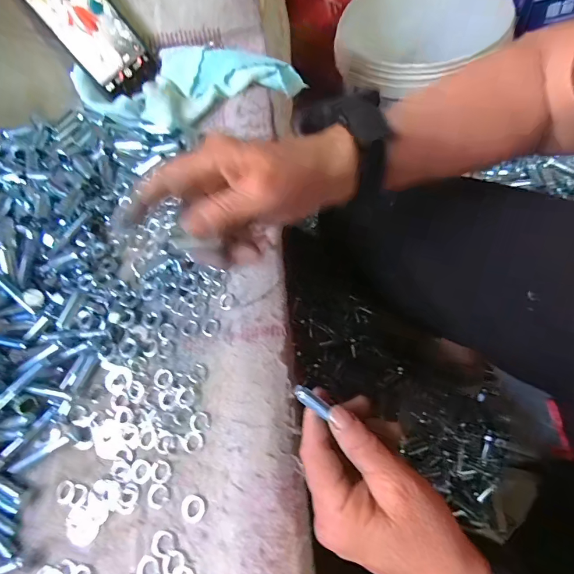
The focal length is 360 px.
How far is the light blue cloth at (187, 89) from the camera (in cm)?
40.2
